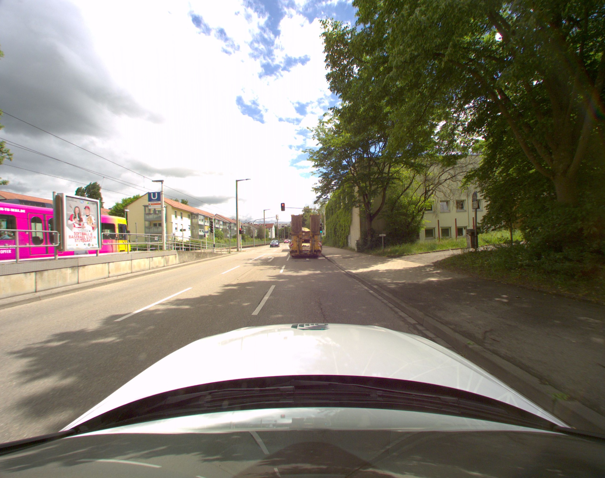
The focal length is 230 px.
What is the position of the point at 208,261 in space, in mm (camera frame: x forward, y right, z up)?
(16981, -7340, -1738)

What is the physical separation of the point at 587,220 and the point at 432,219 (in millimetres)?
16426

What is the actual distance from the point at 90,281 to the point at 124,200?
2434 inches

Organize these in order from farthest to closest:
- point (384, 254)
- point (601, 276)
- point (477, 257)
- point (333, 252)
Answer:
point (333, 252), point (384, 254), point (477, 257), point (601, 276)

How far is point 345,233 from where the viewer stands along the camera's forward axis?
2733cm

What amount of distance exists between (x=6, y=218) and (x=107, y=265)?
28.6 feet

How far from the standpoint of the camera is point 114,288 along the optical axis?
738cm

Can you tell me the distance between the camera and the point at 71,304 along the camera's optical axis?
18.5 ft

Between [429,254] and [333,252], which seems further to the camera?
[333,252]

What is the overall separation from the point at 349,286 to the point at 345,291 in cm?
79

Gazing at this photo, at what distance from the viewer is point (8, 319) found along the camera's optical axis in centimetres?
458

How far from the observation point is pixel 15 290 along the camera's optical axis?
19.5 ft

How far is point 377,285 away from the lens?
6791 mm

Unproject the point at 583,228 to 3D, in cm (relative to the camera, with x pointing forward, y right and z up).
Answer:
(538, 657, 22)

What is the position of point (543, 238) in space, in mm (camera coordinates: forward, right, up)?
(6118, 6384, -24)

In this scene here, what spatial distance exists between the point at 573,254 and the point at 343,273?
21.9 feet

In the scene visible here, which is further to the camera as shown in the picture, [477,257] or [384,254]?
[384,254]

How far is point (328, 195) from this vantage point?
796 inches

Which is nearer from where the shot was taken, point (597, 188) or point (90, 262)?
point (597, 188)

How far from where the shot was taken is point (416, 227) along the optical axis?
18.3 metres

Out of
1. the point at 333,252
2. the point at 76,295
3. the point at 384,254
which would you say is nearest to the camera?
the point at 76,295

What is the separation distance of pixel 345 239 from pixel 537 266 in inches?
842

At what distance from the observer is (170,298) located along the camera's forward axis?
19.7 feet
